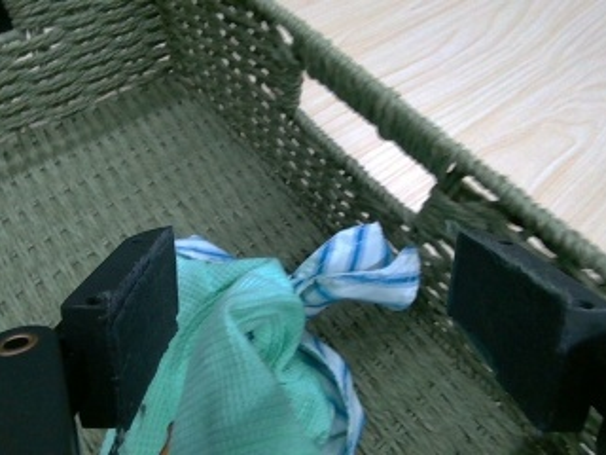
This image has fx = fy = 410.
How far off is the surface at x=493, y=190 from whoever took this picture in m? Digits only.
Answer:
0.139
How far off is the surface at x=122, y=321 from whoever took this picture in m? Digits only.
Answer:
0.069
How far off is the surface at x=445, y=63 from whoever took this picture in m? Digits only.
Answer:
0.359
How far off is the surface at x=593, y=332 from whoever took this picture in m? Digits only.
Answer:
0.068
